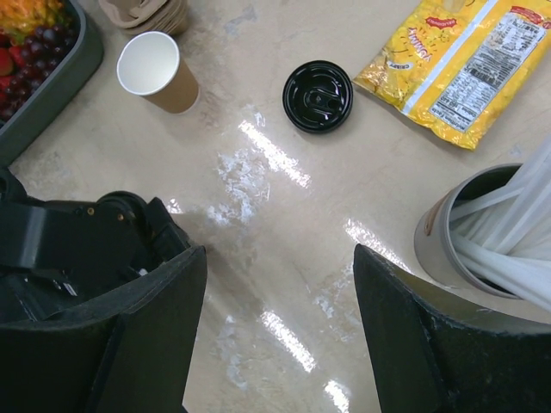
Between the yellow crisp bag at 454,64 and the image centre, which has the larger pixel x-coordinate, the centre or the object?
A: the centre B: the object
B
If the arm must stay on the far side of the kraft cup at 153,72 from the black lid at 318,88, which side of the kraft cup at 153,72 should it be on, right or left?
A: left B: right
A
To set a cup down as far from the kraft cup at 153,72 as possible, which side of the image should it go on, right or left?
A: right B: left
A
